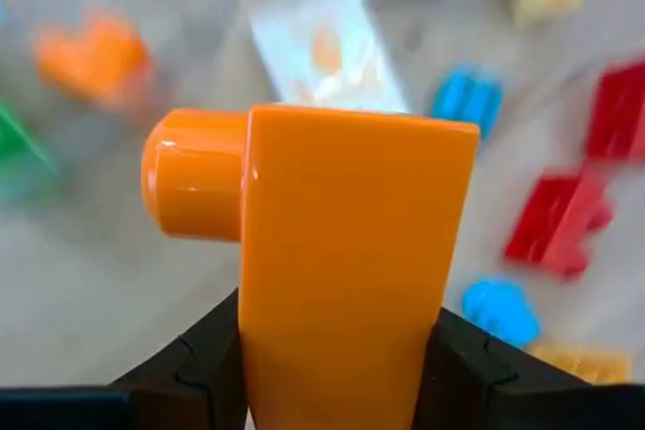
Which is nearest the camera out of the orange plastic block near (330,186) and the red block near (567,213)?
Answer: The orange plastic block is nearer.
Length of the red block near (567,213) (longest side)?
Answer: around 2.3 in
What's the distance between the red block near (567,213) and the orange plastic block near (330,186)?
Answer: I get 8.8 in.
